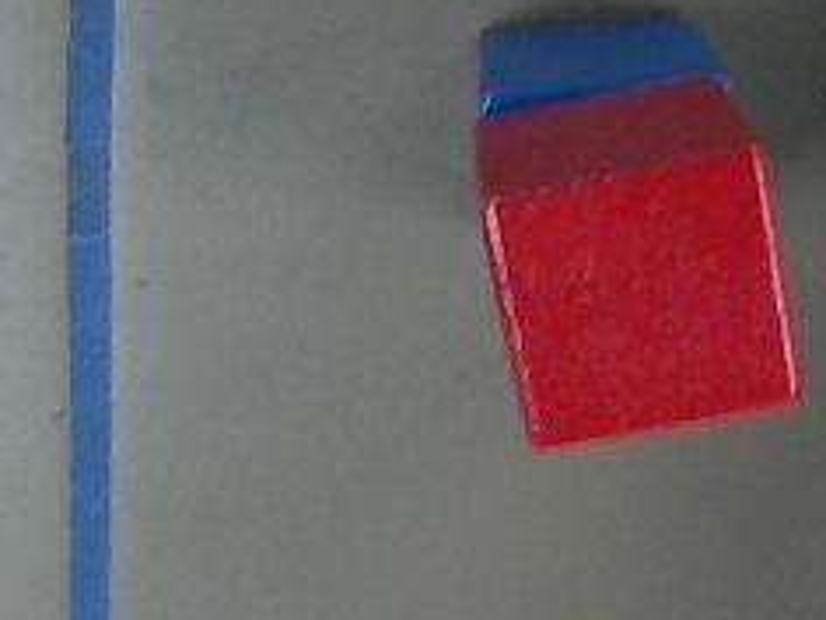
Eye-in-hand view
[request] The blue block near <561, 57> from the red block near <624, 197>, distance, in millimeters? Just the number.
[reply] 66
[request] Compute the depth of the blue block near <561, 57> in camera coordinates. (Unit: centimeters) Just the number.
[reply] 33.7
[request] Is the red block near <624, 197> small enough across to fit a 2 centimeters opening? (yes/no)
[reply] no
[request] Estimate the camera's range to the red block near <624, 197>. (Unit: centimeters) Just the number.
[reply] 27.6
